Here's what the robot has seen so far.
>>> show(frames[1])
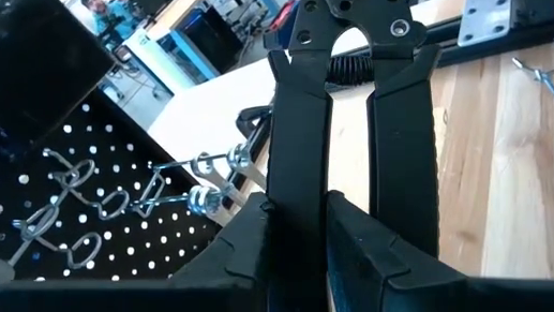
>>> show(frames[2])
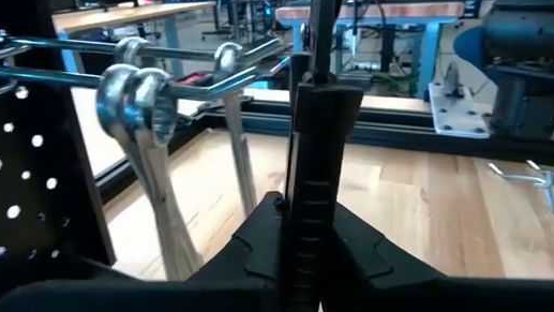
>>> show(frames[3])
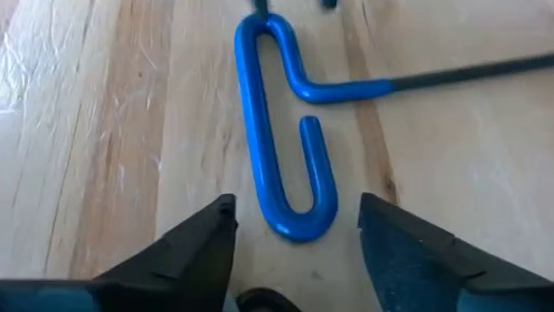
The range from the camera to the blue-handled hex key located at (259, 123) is 13 cm.
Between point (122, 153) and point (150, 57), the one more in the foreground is point (122, 153).
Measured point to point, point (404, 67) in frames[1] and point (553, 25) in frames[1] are 35 cm apart.
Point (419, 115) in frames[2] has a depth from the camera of 42 cm.
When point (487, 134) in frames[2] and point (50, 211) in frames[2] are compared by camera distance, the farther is point (487, 134) in frames[2].
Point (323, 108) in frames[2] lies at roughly 7 cm from the camera.
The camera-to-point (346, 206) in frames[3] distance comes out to 12 cm.
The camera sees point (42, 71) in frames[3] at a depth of 16 cm.
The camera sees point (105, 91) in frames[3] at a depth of 15 cm.
